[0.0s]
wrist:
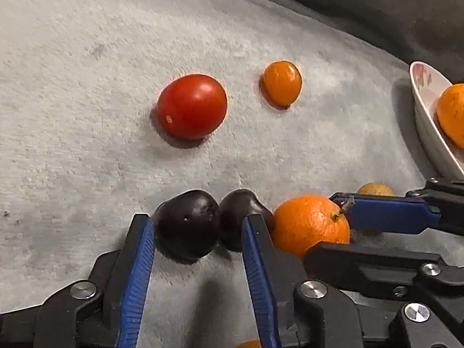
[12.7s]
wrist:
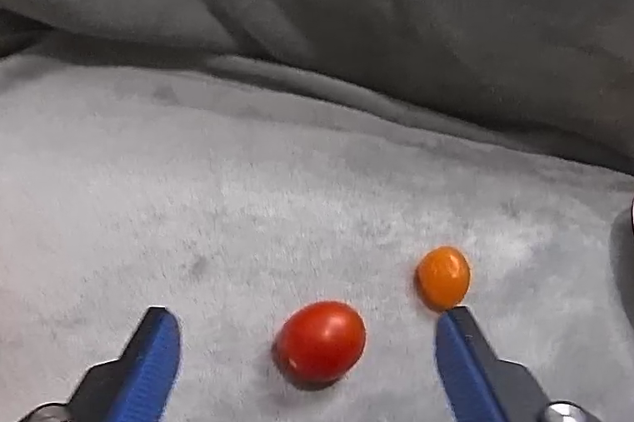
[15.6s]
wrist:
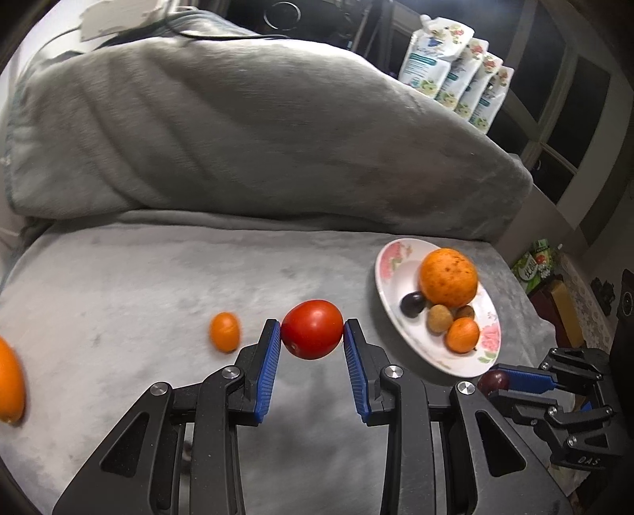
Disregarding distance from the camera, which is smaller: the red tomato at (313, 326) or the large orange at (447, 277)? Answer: The red tomato
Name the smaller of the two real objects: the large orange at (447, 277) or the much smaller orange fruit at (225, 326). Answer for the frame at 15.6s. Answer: The much smaller orange fruit
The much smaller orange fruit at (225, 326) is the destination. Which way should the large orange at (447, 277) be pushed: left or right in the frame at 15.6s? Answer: Left
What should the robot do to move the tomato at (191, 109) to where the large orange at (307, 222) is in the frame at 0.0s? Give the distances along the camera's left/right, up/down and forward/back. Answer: 4.7 centimetres right / 4.6 centimetres down / 2.0 centimetres back
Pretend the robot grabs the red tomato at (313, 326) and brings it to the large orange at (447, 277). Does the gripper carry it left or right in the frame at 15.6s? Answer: Right
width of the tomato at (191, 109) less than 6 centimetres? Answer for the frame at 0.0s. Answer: Yes
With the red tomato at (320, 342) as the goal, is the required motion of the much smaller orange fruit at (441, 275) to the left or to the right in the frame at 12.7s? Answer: Left
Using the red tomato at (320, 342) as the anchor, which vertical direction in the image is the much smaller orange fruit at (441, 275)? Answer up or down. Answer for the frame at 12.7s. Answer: Up
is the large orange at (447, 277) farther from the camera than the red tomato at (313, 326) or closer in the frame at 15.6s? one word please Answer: Farther
